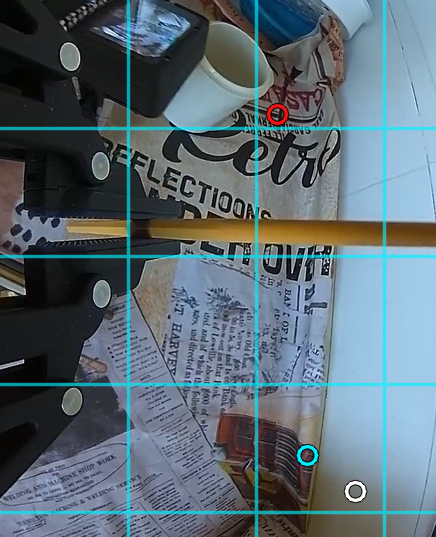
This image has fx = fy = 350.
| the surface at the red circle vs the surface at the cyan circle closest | the surface at the cyan circle |
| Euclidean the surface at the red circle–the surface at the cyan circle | 17 in |
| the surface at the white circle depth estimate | 11 in |
